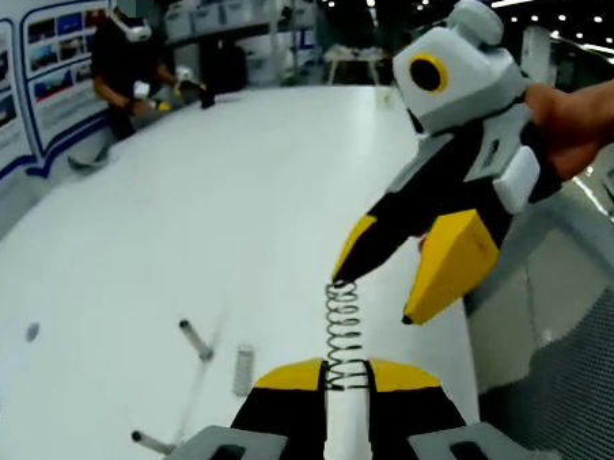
Work out how far point (495, 303) is from the camera's viewpoint.
a: 42.2 cm
b: 26.9 cm
c: 104.0 cm
d: 66.3 cm
b
Work out how far point (538, 323) is from the camera's viewpoint.
a: 30.9 cm
b: 20.3 cm
b
Work out how far point (315, 57) is from the camera's viewpoint.
a: 178.7 cm
b: 319.9 cm
b
Work out how far point (292, 201) is from the camera's viewpoint.
a: 97.7 cm
b: 49.3 cm
c: 193.5 cm
d: 24.9 cm
b
Work out how far point (382, 322) is from the camera's viewpoint.
a: 28.6 cm
b: 54.6 cm
a
